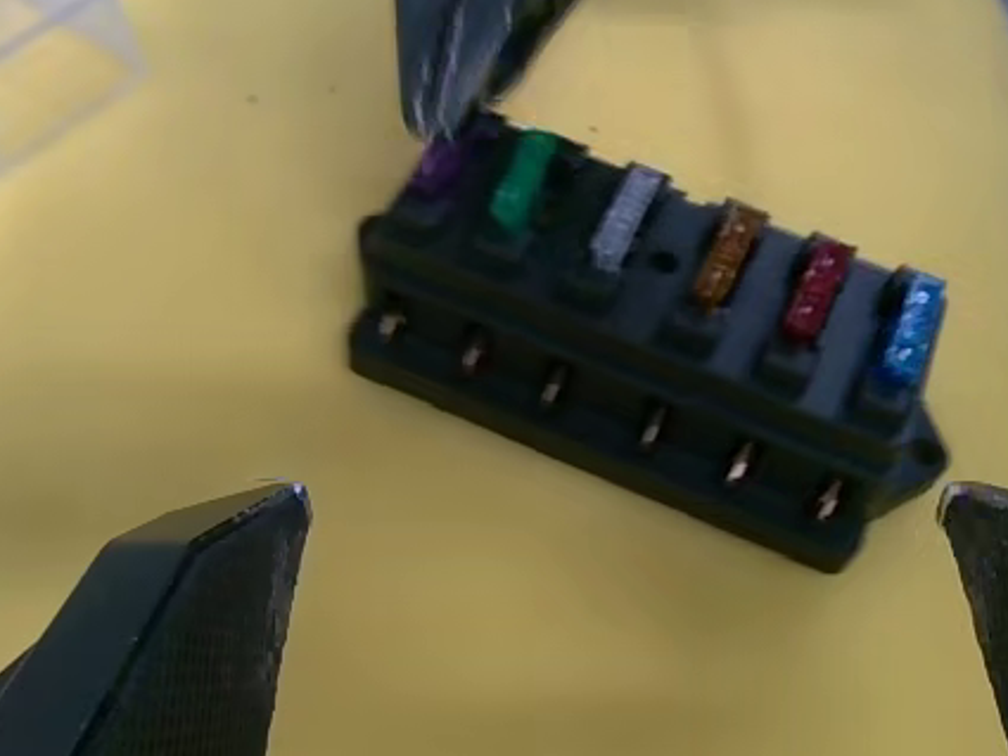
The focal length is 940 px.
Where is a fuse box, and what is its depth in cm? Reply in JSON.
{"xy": [712, 359], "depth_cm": 14.6}
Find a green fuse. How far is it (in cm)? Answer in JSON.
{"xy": [518, 195], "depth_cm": 14.9}
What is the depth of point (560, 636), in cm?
14.7
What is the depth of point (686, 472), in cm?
15.6
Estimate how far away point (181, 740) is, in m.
0.068
